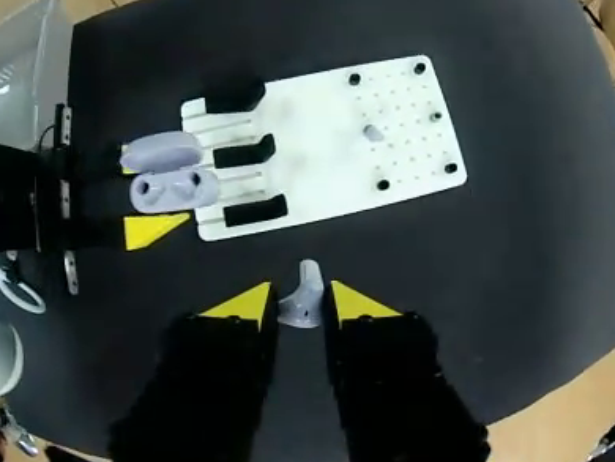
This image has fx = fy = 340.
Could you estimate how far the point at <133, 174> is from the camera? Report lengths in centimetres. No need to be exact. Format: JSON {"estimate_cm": 18}
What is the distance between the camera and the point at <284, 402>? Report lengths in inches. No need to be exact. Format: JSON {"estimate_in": 14}
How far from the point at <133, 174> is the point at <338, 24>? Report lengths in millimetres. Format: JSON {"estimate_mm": 302}
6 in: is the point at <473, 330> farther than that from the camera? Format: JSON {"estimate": true}
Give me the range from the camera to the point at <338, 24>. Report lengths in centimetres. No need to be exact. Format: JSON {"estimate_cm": 34}
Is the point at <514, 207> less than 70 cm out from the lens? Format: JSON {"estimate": true}
